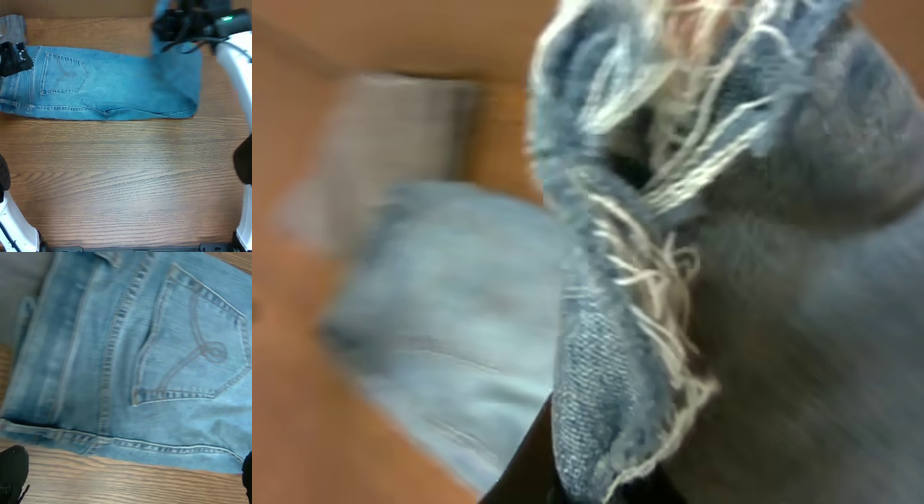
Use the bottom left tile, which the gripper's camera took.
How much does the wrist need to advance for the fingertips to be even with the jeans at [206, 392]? 18.5cm
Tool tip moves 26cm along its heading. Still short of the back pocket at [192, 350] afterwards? No
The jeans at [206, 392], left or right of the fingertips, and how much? Right 8.9cm
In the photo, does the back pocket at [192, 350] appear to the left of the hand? No
